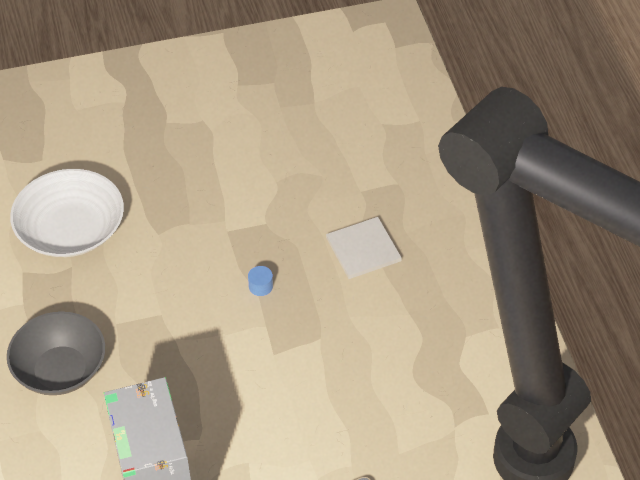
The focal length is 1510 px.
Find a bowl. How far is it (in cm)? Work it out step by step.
Position in the image: (67, 212)
Edges: (11, 213), (122, 213)
Span in the image = 122 − 11 = 111 px
Physical span ≈ 13.7 cm
Depth = focal length × physical span ÷ span in the image = 1510 × 13.7 ÷ 111 = 186.4 cm
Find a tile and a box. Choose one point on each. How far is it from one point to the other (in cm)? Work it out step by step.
Tile: pixel (363, 247), depth ≈ 185.7 cm
Box: pixel (147, 432), depth ≈ 151.6 cm
Offset in the image plane ≈ 29.2 cm
Depth offset = 185.7 − 151.6 = 34.1 cm
Total distance = √(offset in the image plane² + depth offset²) = √(29.2² + 34.1²) = 44.9 cm
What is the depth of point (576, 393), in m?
1.571
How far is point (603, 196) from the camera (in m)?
1.340
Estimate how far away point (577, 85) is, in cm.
296.1
